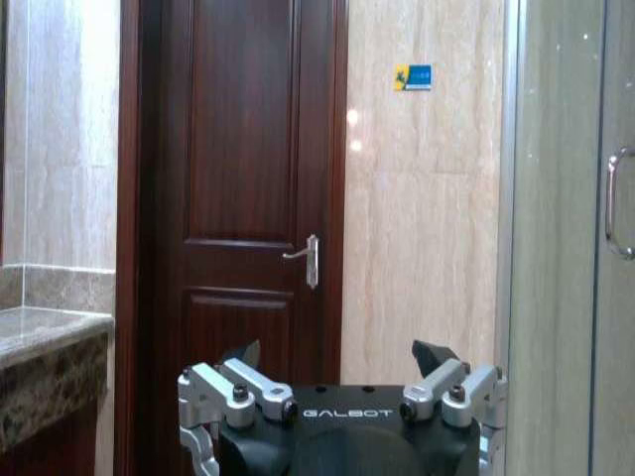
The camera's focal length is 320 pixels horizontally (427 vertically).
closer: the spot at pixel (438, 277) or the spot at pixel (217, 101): spot at pixel (438, 277)
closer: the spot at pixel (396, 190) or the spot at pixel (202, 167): spot at pixel (396, 190)
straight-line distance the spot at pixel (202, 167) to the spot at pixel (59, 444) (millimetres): 868
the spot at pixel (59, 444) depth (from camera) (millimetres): 1081
